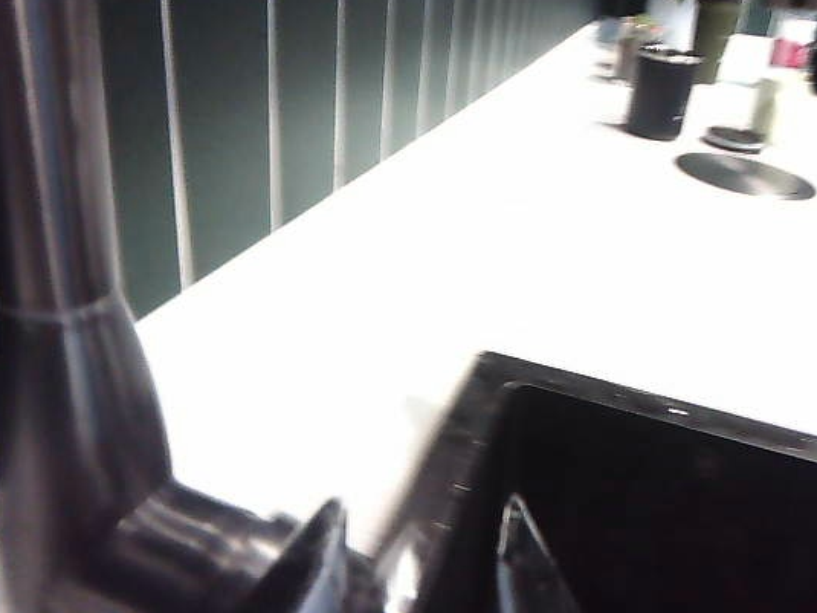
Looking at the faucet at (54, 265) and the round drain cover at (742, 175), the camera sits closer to the faucet.
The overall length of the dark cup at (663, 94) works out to 0.117 metres.
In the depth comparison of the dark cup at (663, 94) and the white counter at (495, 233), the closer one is the white counter.
